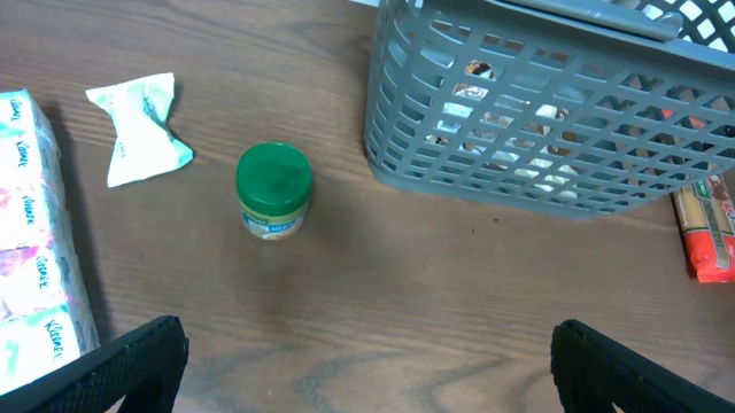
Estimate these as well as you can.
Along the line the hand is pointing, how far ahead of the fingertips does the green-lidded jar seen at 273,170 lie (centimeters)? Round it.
about 24cm
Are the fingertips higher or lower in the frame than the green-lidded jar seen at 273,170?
lower
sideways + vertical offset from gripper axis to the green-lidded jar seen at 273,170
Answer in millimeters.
85mm left, then 44mm down
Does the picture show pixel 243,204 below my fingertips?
no
